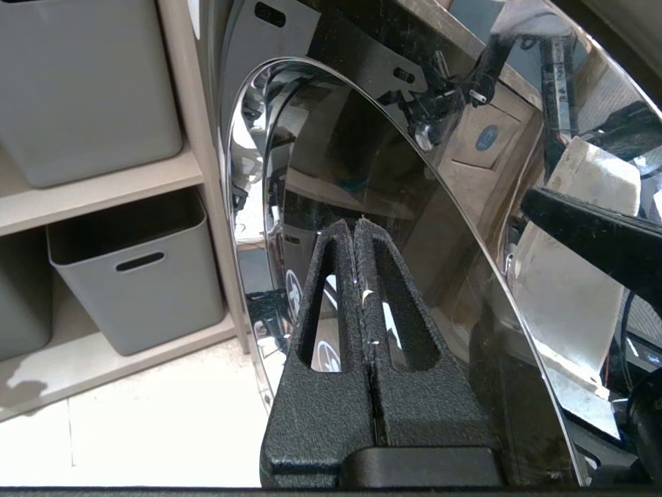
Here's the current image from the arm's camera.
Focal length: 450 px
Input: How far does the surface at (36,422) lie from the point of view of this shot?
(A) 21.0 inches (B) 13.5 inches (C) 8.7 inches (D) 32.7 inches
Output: (D)
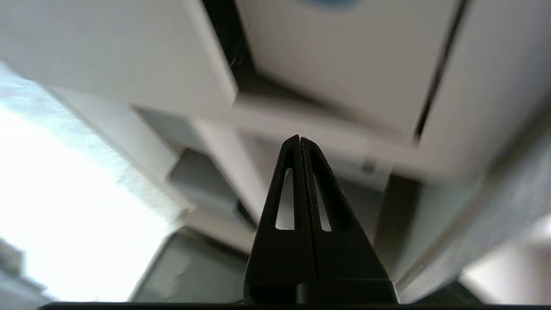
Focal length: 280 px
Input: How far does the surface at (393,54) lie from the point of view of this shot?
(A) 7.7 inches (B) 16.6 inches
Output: (A)
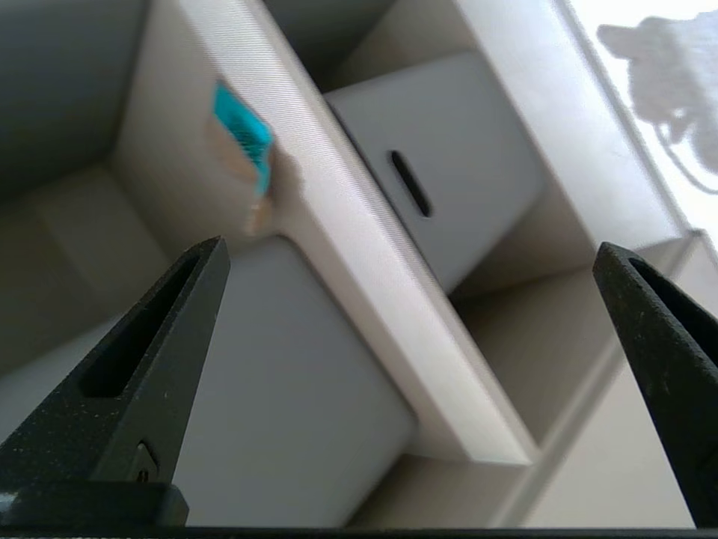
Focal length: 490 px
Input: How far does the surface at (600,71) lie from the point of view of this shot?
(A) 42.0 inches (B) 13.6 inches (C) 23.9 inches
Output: (C)
